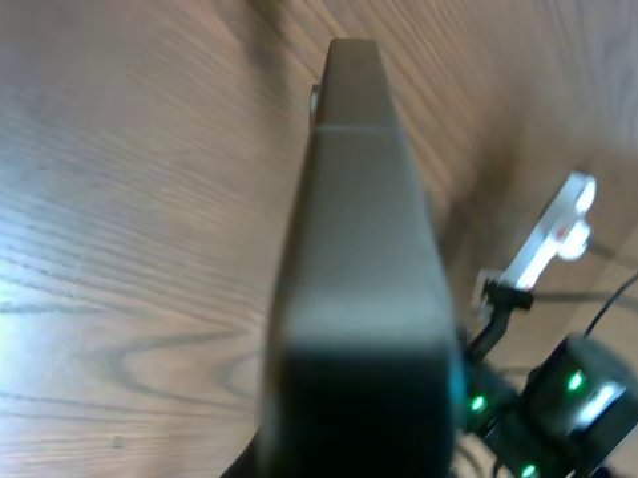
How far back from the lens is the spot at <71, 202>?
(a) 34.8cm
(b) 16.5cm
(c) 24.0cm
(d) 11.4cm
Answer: (c) 24.0cm
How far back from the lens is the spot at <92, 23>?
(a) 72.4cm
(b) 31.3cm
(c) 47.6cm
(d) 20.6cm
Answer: (d) 20.6cm
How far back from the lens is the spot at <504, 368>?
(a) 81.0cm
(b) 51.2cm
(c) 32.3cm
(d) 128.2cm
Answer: (a) 81.0cm
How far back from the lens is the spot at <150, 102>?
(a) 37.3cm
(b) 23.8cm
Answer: (b) 23.8cm
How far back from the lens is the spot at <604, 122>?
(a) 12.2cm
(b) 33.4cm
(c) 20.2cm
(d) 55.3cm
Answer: (d) 55.3cm
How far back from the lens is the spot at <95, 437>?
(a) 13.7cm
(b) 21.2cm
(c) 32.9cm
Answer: (c) 32.9cm
